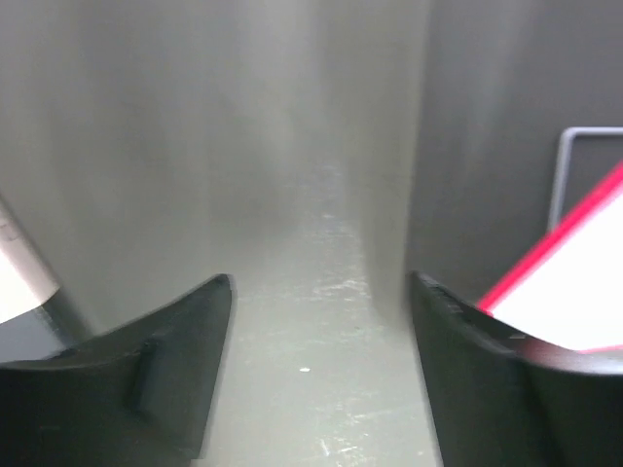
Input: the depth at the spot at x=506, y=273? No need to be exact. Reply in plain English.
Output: The camera depth at the spot at x=506, y=273 is 25 cm.
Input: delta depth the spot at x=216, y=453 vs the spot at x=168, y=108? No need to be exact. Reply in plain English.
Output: Relative to the camera, the spot at x=216, y=453 is deeper than the spot at x=168, y=108 by 5 cm.
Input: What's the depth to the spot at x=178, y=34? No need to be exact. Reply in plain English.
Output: Relative to the camera, the spot at x=178, y=34 sits at a depth of 16 cm.
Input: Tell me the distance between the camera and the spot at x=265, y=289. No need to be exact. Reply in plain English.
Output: The depth of the spot at x=265, y=289 is 20 cm.
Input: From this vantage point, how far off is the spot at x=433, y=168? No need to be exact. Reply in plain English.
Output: In camera coordinates, the spot at x=433, y=168 has a depth of 22 cm.
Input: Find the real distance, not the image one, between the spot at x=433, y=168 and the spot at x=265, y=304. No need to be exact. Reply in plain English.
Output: As the crow flies, the spot at x=433, y=168 to the spot at x=265, y=304 is 12 cm.
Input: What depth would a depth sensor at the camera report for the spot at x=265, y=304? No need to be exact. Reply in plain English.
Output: The range from the camera to the spot at x=265, y=304 is 20 cm.
